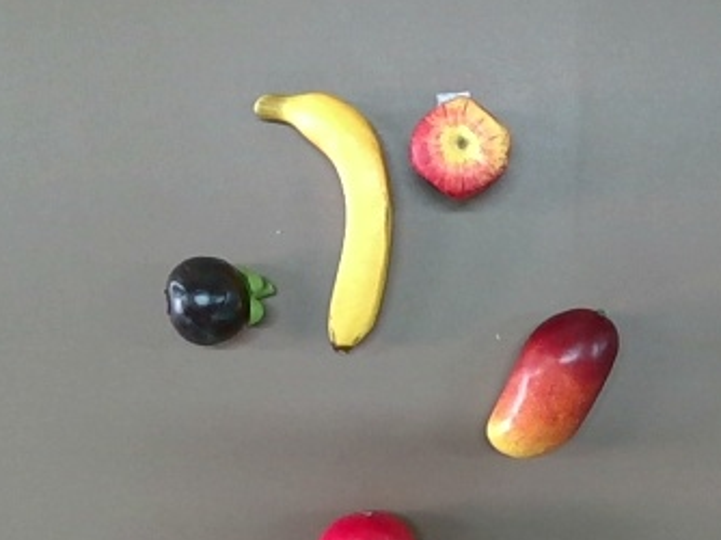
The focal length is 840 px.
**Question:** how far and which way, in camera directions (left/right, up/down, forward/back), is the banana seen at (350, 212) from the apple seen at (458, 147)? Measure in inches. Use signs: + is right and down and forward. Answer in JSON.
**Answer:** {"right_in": -3.0, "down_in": 1.6, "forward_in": 1.0}

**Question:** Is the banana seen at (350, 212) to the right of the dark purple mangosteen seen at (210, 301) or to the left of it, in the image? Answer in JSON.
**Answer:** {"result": "right"}

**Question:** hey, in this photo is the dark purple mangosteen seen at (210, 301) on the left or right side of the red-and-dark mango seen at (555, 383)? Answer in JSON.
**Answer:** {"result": "left"}

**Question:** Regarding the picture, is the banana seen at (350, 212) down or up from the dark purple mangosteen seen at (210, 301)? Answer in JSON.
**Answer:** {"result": "up"}

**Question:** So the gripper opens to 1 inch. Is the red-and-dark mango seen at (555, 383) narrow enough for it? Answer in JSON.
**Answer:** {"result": false}

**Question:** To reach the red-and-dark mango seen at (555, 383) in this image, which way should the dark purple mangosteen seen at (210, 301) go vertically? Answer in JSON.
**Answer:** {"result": "down"}

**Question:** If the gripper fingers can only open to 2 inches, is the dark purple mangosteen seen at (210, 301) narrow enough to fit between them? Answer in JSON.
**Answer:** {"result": false}

